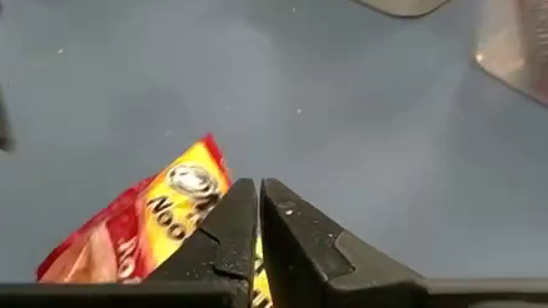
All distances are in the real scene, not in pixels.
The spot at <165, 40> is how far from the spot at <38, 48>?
Straight line: 4.6 inches.
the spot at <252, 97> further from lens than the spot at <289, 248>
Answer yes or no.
Yes
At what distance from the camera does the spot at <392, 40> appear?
The spot at <392, 40> sits about 12.0 inches away.
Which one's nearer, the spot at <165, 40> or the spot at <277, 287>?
It looks like the spot at <277, 287> is nearer.
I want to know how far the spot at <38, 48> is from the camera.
It's 12.9 inches away.
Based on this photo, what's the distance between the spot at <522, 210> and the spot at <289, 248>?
Around 7.1 inches.
